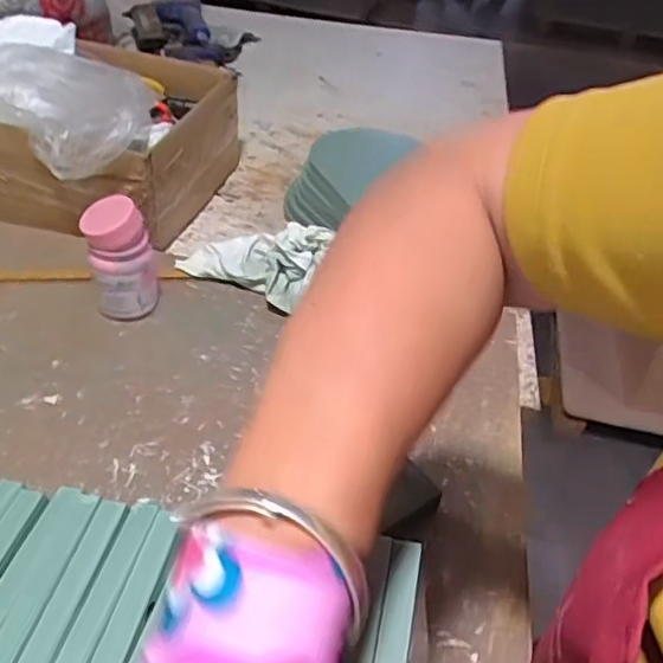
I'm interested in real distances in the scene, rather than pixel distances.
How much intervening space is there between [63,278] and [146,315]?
104 millimetres

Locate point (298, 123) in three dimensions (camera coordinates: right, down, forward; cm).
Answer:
(-5.1, -32.6, 104.1)

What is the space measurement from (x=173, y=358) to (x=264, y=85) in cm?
68.7

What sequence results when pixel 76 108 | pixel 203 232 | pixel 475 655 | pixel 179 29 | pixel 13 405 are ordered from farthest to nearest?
pixel 179 29
pixel 203 232
pixel 76 108
pixel 13 405
pixel 475 655

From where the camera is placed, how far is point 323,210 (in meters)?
0.755

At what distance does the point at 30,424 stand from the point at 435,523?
1.076 feet

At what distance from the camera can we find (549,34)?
2.424 meters

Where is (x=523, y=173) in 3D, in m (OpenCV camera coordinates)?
(0.074, -0.061, 0.255)

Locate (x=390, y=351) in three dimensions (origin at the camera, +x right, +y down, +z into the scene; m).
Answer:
(0.020, 0.007, 0.224)

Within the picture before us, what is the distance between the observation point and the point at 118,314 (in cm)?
62.7

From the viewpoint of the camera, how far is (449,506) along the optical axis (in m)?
0.504

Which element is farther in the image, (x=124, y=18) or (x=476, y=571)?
(x=124, y=18)

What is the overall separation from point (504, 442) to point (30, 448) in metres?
0.382

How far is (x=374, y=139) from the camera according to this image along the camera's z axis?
2.453 feet

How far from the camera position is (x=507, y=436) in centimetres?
56.4

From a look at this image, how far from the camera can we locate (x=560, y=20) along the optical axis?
2.422 m

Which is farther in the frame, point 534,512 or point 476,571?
point 534,512

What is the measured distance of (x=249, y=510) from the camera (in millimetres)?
190

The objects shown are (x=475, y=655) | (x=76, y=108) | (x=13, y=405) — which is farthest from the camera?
(x=76, y=108)

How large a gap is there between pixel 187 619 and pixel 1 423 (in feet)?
1.368

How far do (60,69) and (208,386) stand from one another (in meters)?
0.355

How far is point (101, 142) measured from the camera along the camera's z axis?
0.665 metres

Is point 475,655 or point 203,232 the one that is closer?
point 475,655
